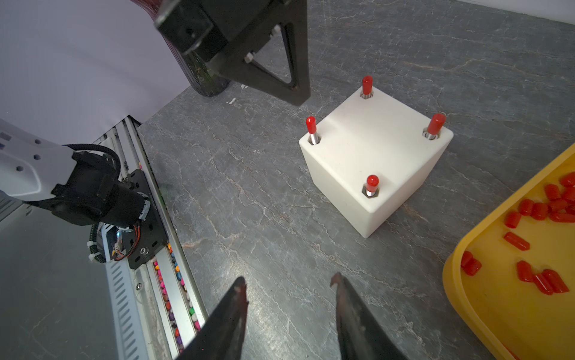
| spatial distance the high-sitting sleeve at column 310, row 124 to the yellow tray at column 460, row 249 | 175 millimeters |
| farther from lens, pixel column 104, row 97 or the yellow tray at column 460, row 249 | Pixel column 104, row 97 |
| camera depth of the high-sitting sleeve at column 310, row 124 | 202 millimeters |
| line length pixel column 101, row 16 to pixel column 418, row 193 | 673 millimeters |
